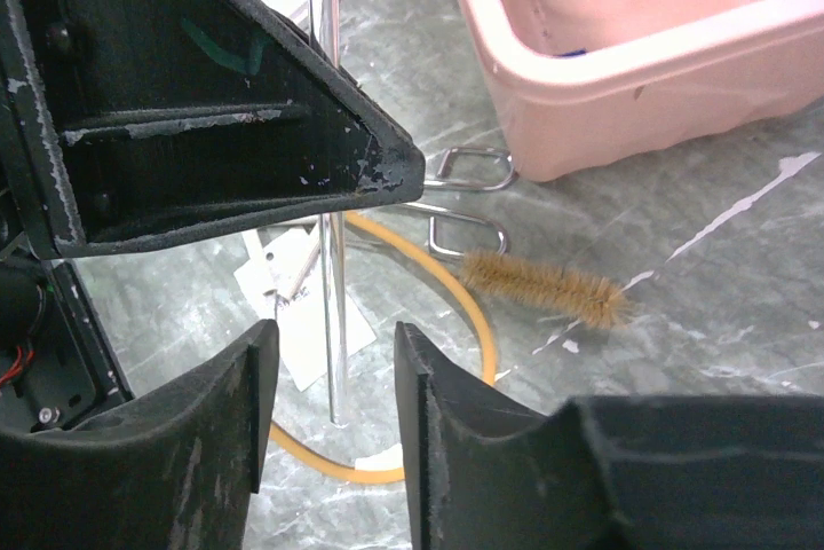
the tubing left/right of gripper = left
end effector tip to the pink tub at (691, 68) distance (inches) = 6.0
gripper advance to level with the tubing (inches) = 0.8
